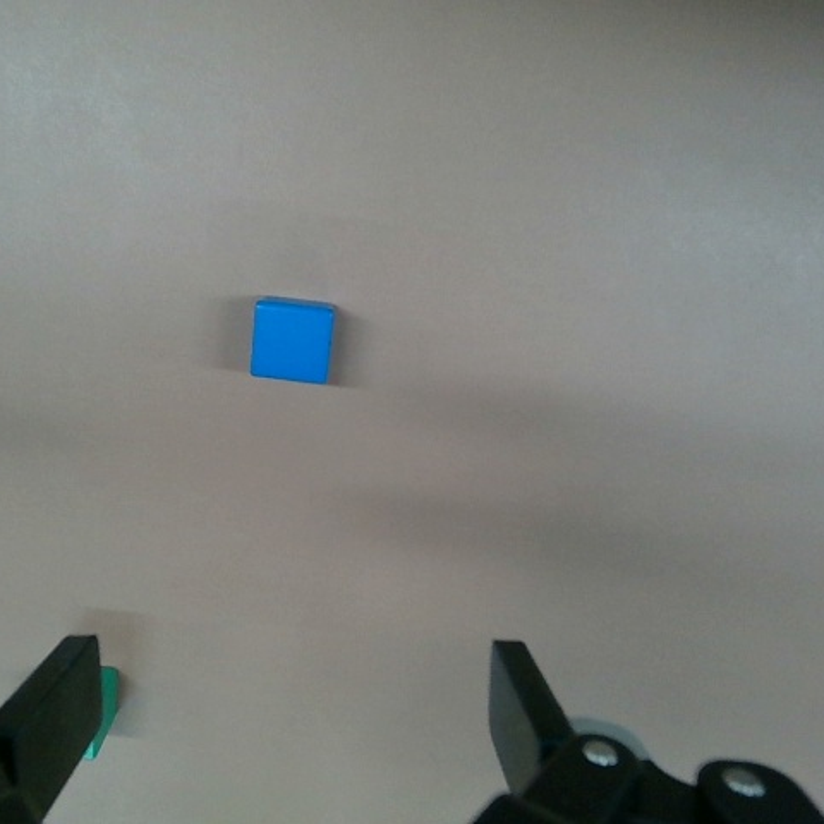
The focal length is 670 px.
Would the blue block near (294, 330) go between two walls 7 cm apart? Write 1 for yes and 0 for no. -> 1
